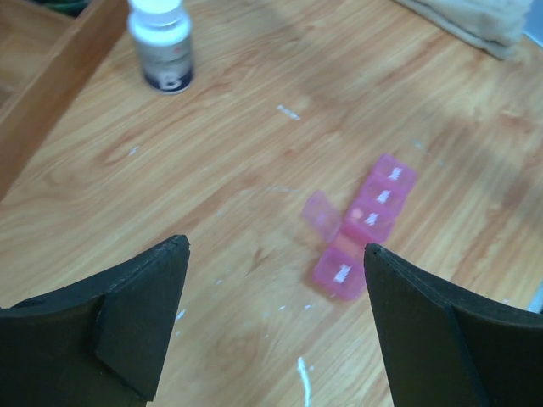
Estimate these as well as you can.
Is the white-capped bottle less than 9 cm away from the gripper tips or not? Answer: no
Is the gripper going to be short of the wooden tray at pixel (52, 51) even after moving 35 cm in the direction it points? Answer: no
Please estimate the fingertips' distance from the pink pill box at pixel (374, 211). Answer: roughly 16.5 cm
From the jaws, how far left or right is the wooden tray? Answer: left: 18.8 cm
